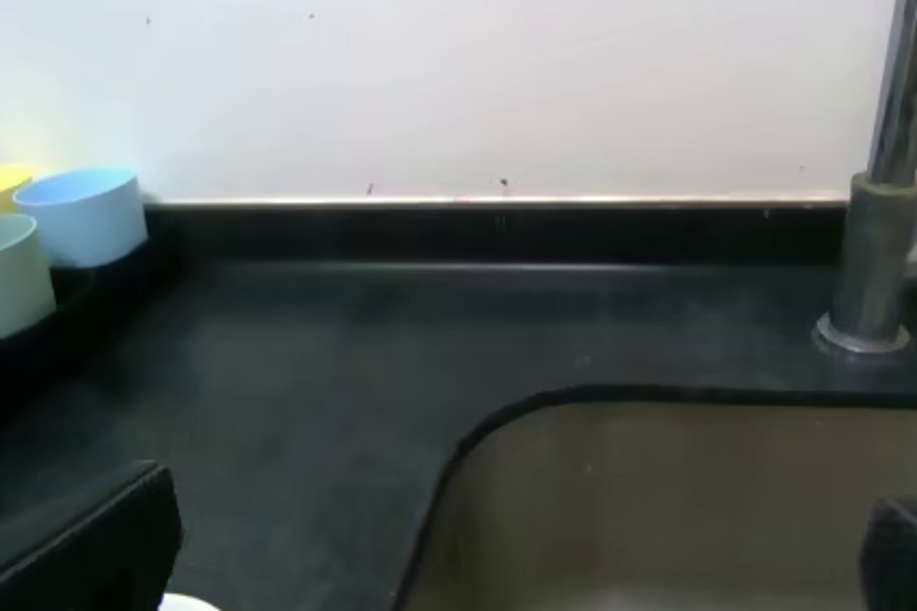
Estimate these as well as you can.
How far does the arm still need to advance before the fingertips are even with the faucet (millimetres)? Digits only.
249

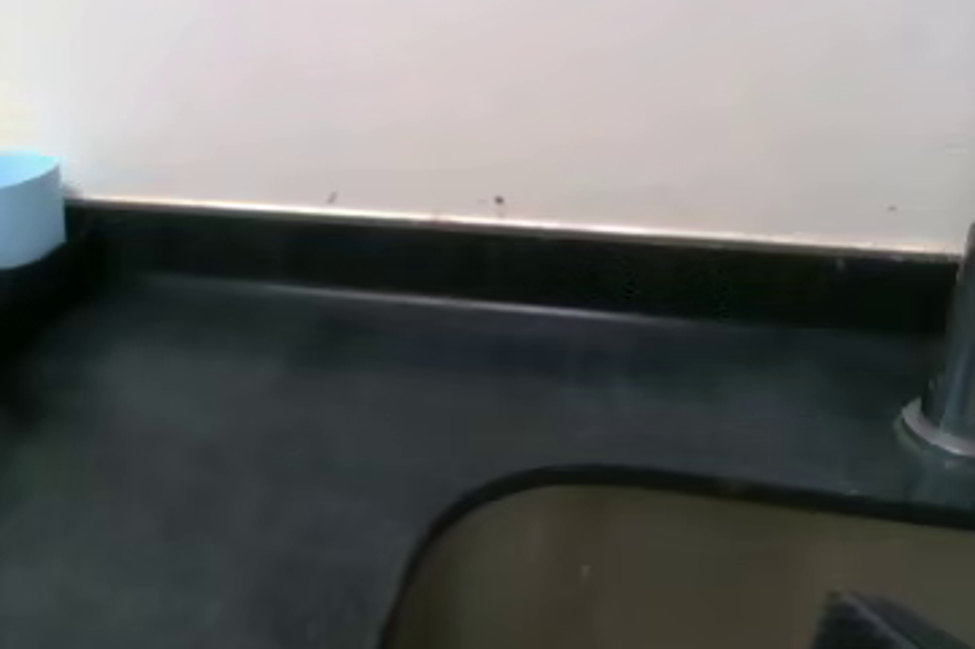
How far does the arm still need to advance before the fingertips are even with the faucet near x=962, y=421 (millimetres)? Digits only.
225

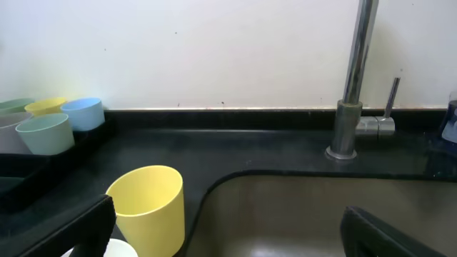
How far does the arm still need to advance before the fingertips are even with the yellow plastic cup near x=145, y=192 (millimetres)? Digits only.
128

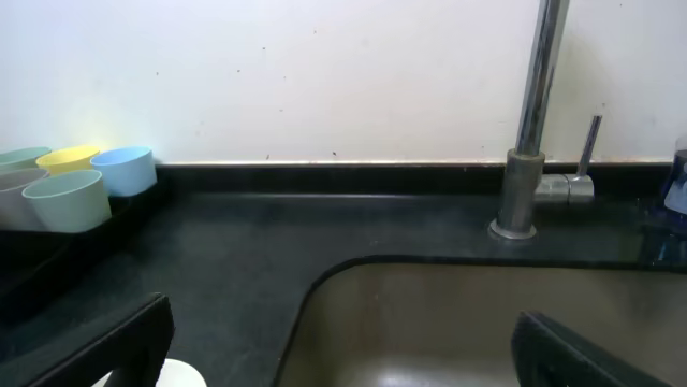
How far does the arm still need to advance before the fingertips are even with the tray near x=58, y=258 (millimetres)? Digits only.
198

